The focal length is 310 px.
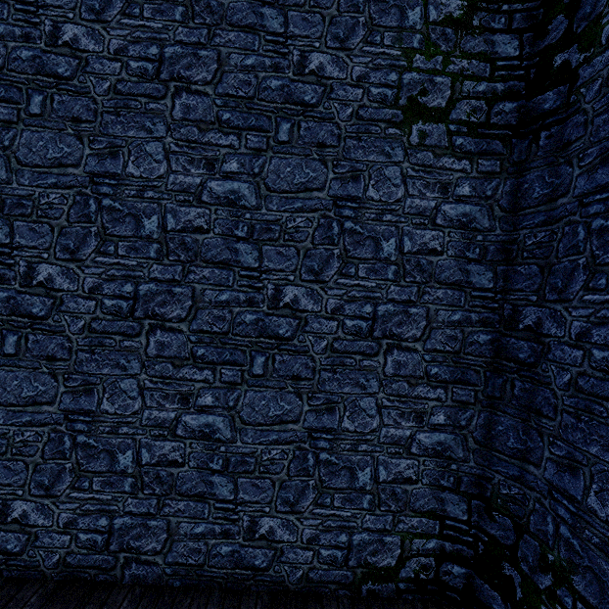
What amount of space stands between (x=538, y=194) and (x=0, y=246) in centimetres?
762

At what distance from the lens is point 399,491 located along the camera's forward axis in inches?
189

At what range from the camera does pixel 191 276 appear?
4579 millimetres

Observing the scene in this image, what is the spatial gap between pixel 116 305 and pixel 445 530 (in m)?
5.98

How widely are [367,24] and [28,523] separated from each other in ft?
28.9

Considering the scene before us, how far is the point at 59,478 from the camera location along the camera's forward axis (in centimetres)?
454

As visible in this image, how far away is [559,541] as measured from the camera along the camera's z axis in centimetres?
363

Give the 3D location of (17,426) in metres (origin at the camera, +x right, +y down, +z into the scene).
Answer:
(-4.10, 1.74, 4.50)

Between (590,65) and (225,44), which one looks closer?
(590,65)

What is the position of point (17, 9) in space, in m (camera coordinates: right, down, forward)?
(-4.05, -4.16, 4.39)

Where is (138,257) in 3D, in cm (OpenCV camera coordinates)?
(-240, -67, 454)

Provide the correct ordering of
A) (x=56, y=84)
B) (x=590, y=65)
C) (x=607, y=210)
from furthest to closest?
(x=56, y=84), (x=590, y=65), (x=607, y=210)

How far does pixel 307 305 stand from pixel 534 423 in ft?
11.2

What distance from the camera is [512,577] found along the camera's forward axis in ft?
14.0

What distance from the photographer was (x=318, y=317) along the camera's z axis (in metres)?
4.68

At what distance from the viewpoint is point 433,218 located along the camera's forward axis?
4.74m

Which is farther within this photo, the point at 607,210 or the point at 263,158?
the point at 263,158

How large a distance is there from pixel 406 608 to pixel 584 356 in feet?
14.4

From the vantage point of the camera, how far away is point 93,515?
4.57 meters

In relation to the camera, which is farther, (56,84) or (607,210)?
(56,84)

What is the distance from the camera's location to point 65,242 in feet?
14.7

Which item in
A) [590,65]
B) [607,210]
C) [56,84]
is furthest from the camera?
[56,84]

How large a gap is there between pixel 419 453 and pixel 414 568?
1.76m
